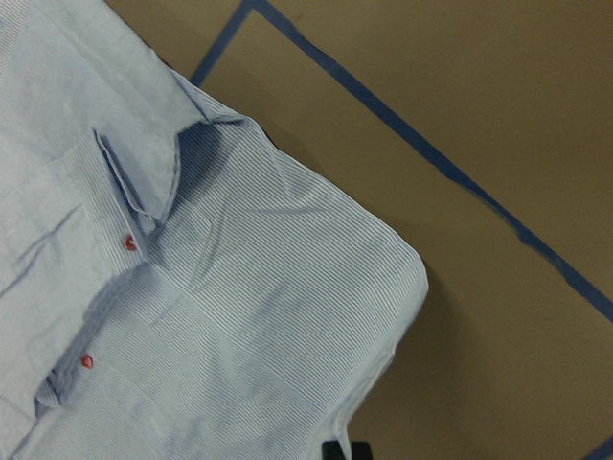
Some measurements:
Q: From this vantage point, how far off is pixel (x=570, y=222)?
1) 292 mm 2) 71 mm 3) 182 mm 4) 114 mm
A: 1) 292 mm
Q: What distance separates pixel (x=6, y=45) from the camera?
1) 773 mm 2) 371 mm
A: 2) 371 mm
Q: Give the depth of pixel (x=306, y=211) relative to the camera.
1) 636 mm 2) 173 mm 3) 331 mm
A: 3) 331 mm
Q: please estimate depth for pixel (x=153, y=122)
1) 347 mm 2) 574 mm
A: 1) 347 mm
